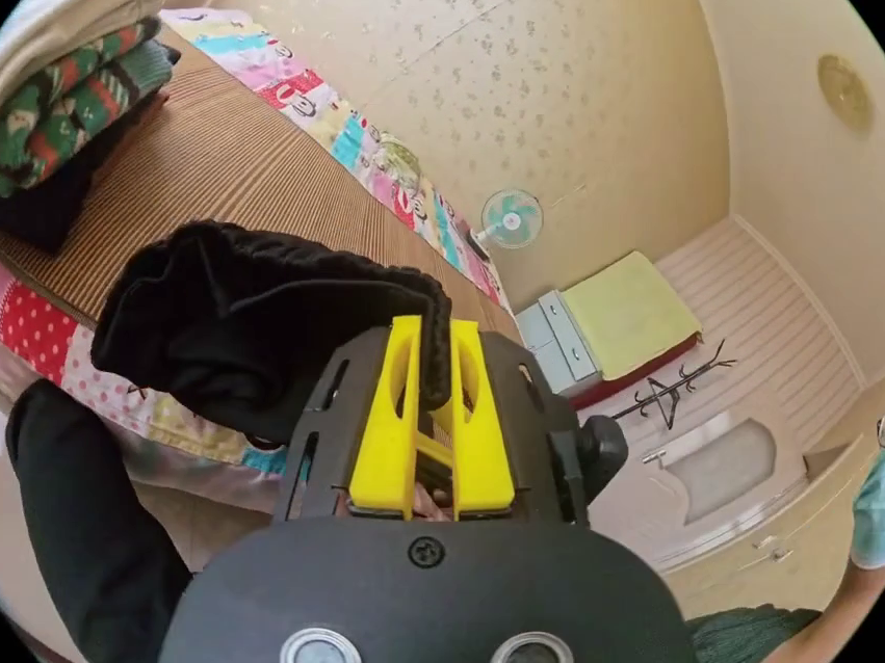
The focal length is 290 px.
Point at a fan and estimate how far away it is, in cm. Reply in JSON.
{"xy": [510, 218], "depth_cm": 176.6}
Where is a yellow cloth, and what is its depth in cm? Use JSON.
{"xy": [628, 312], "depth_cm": 230.8}
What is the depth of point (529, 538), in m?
0.047
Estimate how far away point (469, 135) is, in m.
1.609
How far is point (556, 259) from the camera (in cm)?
243.7
